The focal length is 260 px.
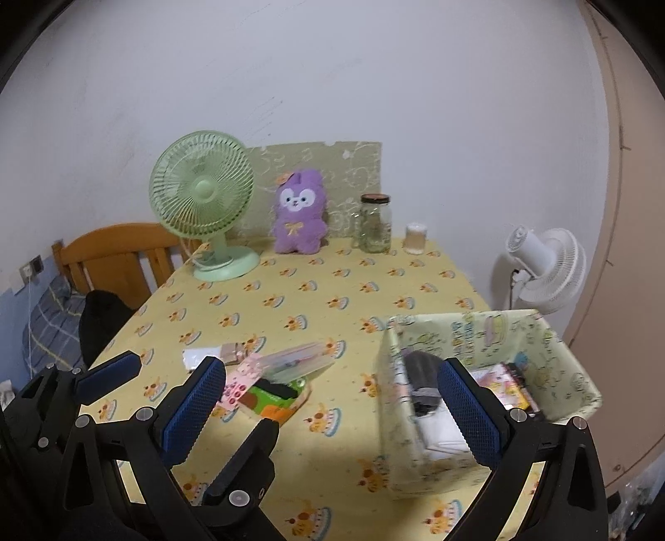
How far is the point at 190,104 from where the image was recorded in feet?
1.721

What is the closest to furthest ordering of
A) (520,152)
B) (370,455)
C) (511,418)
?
1. (511,418)
2. (370,455)
3. (520,152)

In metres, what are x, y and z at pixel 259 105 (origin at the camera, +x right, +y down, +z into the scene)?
(-0.193, -0.492, 0.548)

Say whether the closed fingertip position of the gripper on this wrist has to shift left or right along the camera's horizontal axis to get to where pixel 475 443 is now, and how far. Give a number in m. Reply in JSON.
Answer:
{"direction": "right", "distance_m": 0.049}

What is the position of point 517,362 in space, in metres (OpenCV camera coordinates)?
(0.234, 0.095, 0.248)

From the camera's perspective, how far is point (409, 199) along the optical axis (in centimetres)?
68.2

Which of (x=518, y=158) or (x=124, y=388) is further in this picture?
(x=518, y=158)

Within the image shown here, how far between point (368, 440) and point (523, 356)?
210 millimetres

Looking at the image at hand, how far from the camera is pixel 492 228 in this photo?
710 mm

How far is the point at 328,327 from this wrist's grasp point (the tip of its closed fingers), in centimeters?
26.2

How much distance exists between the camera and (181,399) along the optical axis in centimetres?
7.3

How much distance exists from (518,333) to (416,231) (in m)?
0.403

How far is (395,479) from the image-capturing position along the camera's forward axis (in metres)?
0.146

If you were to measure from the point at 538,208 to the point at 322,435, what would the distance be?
96.2 cm

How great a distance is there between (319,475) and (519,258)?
2.393 feet

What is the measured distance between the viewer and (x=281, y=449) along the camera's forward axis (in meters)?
0.218

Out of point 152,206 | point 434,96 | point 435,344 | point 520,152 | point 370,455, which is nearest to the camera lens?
point 370,455

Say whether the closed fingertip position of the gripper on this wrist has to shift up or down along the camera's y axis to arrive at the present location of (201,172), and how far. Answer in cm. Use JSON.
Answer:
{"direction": "up", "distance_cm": 24.4}

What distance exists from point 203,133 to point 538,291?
36.08 inches

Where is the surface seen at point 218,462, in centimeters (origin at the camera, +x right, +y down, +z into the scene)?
(-11.3, 17.8, 19.6)

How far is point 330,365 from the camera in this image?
1.054 feet

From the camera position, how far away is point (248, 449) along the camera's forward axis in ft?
0.267

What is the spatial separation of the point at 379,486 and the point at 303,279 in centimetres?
41.2

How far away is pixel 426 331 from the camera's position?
0.803 feet

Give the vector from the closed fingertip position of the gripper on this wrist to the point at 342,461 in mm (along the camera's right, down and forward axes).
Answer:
(10, 132, 77)

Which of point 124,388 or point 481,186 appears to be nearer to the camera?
point 124,388

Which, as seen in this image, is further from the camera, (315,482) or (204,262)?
(204,262)
